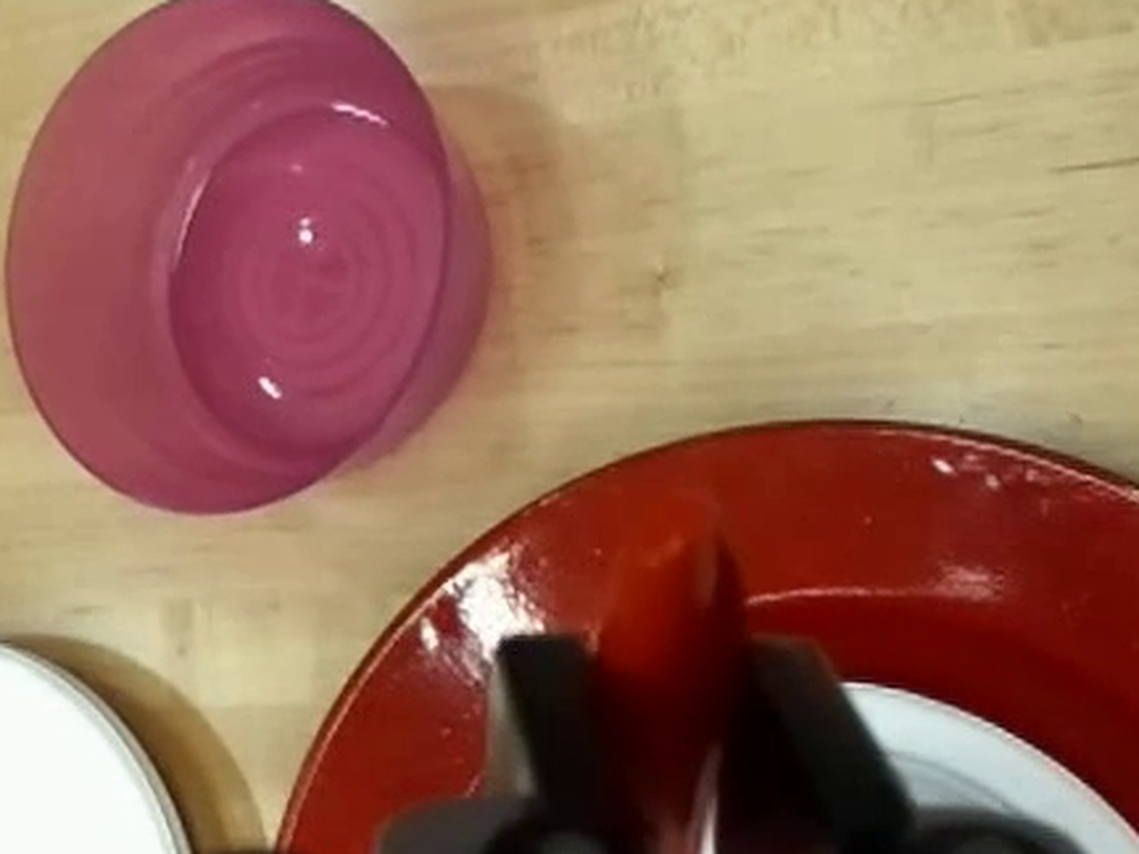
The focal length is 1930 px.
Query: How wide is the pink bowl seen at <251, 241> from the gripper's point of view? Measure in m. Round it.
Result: 0.11 m.
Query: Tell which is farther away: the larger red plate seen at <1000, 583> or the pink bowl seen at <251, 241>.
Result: The pink bowl.
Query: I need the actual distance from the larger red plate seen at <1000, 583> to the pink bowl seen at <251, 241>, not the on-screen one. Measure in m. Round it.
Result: 0.20 m.
